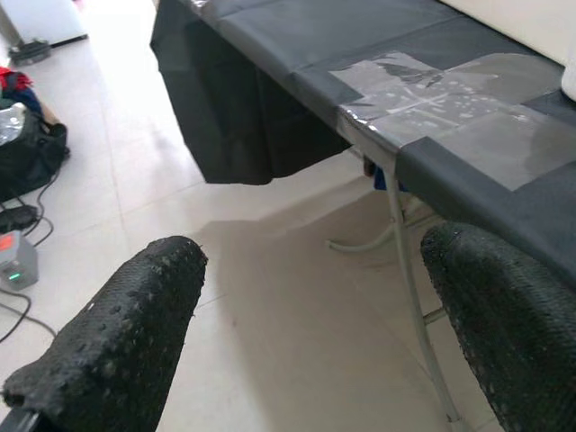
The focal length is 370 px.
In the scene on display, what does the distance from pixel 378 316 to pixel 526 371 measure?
86.0cm

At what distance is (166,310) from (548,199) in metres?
0.151

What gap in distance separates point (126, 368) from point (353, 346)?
2.781 feet

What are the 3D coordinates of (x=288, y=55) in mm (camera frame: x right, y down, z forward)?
(-2, -140, 298)

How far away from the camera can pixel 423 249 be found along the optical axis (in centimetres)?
9.9

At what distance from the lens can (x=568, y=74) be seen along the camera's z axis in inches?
7.68

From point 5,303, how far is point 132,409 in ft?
4.491

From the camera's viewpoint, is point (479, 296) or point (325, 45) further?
point (325, 45)

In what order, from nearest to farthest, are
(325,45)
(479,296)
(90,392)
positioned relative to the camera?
(90,392)
(479,296)
(325,45)

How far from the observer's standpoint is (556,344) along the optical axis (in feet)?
0.198

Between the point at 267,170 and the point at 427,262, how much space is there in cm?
82.8

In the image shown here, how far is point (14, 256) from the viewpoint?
1101 millimetres

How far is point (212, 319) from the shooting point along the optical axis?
954mm

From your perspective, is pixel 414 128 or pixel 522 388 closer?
pixel 522 388

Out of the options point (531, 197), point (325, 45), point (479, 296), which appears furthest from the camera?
point (325, 45)

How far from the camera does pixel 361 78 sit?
248mm

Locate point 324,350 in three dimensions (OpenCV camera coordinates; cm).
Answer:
(7.8, 30.1, 85.0)

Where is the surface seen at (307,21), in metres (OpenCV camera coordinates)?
(0.016, -0.195, 0.343)

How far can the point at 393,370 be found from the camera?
2.623 feet

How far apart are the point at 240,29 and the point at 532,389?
403mm

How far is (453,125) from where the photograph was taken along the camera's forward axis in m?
0.193

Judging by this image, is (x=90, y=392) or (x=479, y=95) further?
(x=479, y=95)

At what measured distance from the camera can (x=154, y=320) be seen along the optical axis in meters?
0.069
